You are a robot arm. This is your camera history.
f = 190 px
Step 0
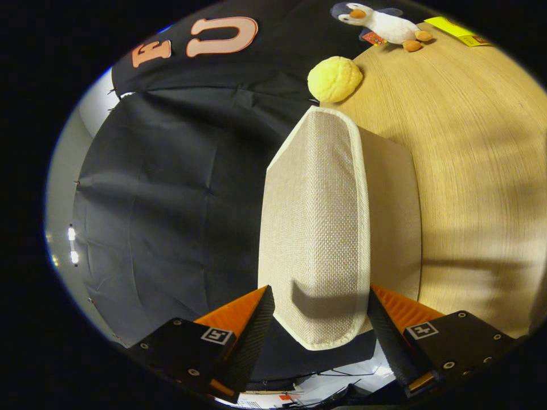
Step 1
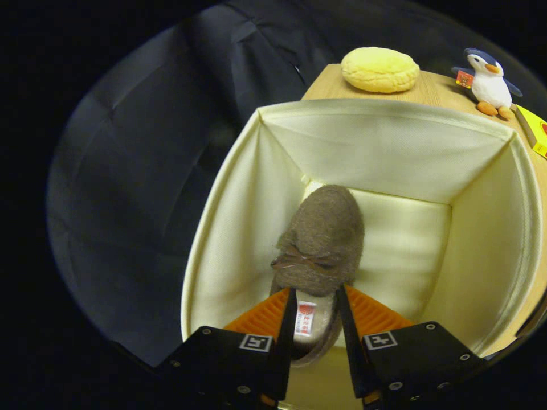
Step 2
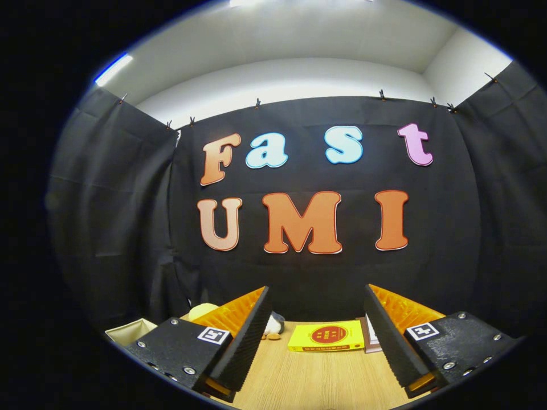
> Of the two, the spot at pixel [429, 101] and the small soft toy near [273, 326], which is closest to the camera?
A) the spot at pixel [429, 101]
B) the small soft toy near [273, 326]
B
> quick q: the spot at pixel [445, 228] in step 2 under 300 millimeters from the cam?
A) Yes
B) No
B
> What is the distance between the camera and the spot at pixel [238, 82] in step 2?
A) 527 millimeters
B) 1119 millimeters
B
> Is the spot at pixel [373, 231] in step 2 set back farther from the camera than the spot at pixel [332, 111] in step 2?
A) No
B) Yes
A
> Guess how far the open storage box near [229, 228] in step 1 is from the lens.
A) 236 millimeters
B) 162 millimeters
B
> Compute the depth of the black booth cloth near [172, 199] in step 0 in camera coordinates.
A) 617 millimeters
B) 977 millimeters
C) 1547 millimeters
A
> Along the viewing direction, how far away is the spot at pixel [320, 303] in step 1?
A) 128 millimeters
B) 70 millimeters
A
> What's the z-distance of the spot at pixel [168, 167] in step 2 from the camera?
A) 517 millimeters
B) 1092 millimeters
B
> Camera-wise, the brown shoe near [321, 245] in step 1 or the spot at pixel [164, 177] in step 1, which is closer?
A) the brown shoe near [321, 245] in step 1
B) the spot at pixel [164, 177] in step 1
A
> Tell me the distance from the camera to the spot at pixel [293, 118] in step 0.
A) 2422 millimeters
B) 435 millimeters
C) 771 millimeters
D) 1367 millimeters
C
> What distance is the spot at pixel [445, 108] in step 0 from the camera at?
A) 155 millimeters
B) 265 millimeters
A
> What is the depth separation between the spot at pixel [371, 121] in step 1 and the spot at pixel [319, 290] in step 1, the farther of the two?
20 millimeters
